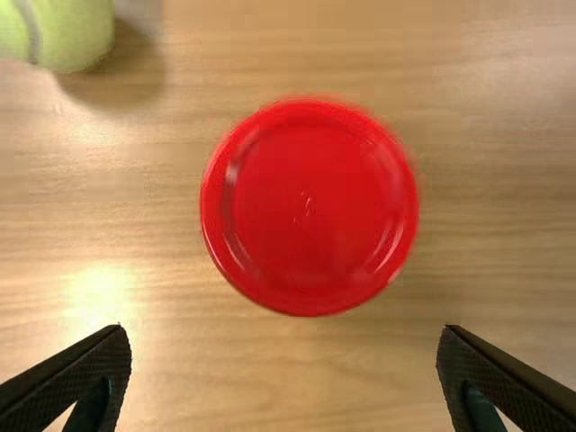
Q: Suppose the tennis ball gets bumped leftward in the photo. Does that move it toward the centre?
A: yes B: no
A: B: no
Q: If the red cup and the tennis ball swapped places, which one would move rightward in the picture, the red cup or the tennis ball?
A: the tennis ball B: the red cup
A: A: the tennis ball
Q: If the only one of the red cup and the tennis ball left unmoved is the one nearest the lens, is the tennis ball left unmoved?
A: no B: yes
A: A: no
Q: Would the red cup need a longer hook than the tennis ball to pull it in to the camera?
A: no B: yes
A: A: no
